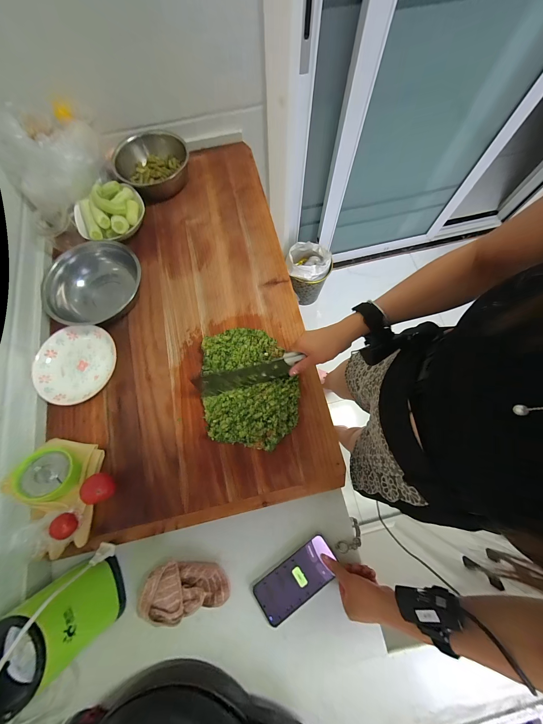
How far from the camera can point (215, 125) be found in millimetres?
731

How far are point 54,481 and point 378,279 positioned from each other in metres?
1.746

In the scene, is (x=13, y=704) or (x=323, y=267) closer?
(x=13, y=704)

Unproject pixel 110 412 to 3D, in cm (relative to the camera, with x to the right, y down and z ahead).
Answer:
(-34.7, 10.9, 52.9)

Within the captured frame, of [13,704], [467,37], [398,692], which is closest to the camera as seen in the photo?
[13,704]

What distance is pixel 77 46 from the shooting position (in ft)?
2.547

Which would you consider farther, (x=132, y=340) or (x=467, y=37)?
(x=467, y=37)

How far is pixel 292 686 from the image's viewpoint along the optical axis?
0.415m

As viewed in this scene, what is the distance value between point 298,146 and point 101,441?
118.5 cm

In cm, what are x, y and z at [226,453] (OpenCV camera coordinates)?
(-9.4, 18.9, 51.0)

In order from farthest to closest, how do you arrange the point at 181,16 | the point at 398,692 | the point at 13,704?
the point at 181,16, the point at 398,692, the point at 13,704

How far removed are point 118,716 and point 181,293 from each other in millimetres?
737

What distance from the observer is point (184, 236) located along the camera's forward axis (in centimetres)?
66.4

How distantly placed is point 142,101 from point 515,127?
58.45 inches

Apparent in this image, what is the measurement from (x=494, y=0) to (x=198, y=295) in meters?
1.093

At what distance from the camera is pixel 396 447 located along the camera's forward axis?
0.382m

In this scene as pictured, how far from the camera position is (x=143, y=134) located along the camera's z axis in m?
0.668

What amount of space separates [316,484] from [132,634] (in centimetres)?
41.1

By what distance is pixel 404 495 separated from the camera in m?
0.399

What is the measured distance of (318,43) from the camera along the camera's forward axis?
2.327 feet

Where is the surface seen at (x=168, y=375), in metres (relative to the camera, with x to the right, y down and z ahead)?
(-0.232, 0.030, 0.555)

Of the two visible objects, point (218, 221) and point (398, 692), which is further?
point (218, 221)

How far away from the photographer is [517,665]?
0.873ft
